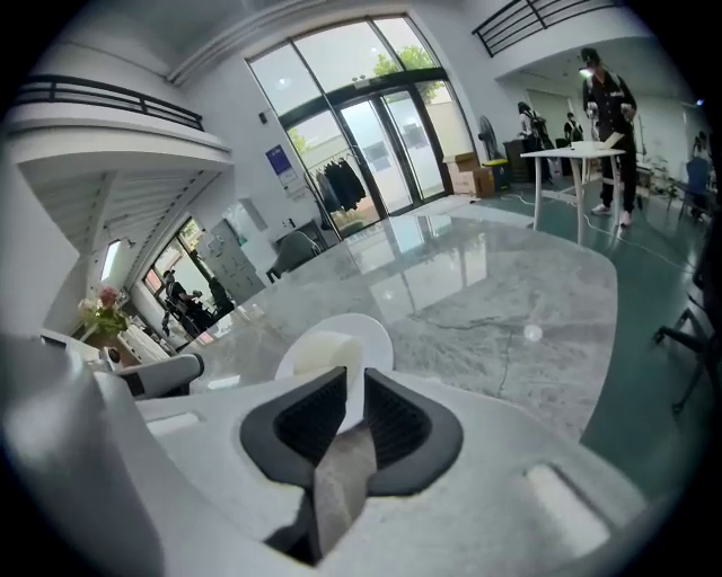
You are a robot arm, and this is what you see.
### Which is the more distant of the point at (247,170) and the point at (207,281)?
The point at (207,281).

### camera to the point at (211,222) distance pls
2.69 m.

### Work out which of the point at (343,176) and the point at (364,210) is closer to the camera.
The point at (343,176).

### what is distance of the point at (482,150) to the camera
2.47 m.

### How far is the point at (227,205) from me, looking through this camera?
2.60 m.

### Estimate the distance that separates the point at (343,176) and the point at (211,222).
2.75 m.

